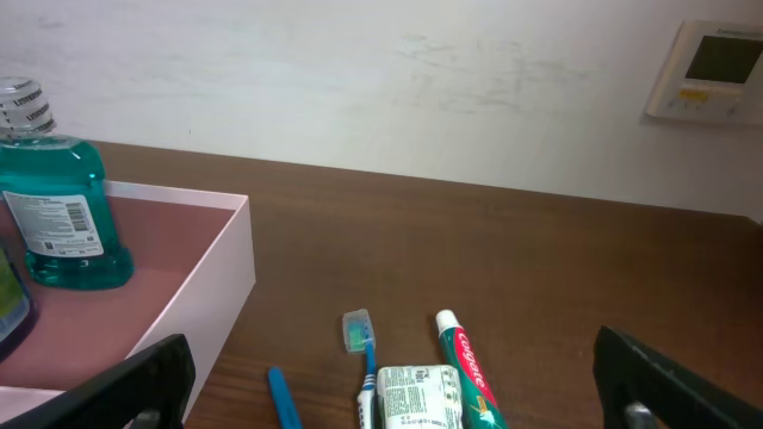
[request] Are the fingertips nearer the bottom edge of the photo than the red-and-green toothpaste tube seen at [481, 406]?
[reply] No.
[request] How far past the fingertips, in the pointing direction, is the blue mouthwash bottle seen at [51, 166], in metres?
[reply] Around 0.191 metres forward.
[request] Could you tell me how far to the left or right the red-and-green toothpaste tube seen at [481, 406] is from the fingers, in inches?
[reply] My estimate is 2.7 inches right.
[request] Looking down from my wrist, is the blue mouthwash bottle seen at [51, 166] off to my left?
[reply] Yes.
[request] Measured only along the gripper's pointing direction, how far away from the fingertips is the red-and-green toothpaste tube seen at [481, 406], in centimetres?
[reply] Roughly 10.7 centimetres.
